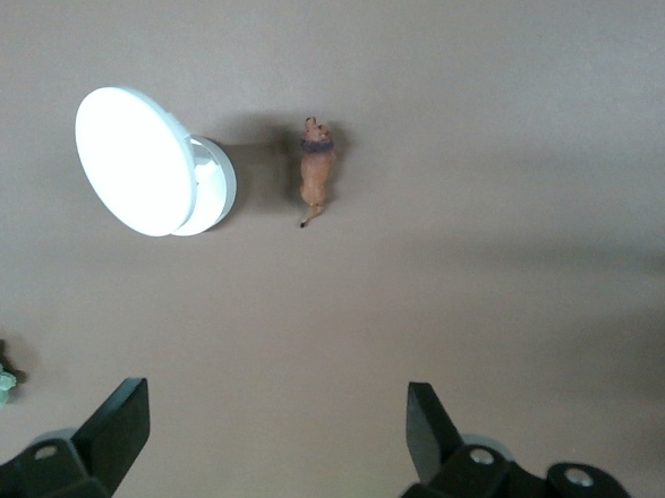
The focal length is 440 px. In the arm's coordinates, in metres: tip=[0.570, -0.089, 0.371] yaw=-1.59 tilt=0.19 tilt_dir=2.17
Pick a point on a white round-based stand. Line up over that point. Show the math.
White round-based stand: pixel (164, 180)
Spot straight below the gripper: (345, 233)
Offset right in the picture ~ -0.115 m
Offset up in the picture ~ 0.077 m
Picture right, in the arm's axes = (cos(yaw), sin(yaw)) = (cos(-1.59), sin(-1.59)) = (-0.019, -1.000)
Picture up, in the arm's axes = (-sin(yaw), cos(yaw)) = (1.000, -0.019)
Move = offset right * picture right + offset up * picture up = -0.115 * (-0.019, -1.000) + 0.077 * (1.000, -0.019) = (0.079, 0.114) m
Target = tip + move = (0.570, -0.089) + (0.079, 0.114) = (0.649, 0.025) m
Distance to move = sqrt(0.079**2 + 0.114**2) = 0.139 m
Already lined up (within 0.02 m)? 0.139 >= 0.02, so no
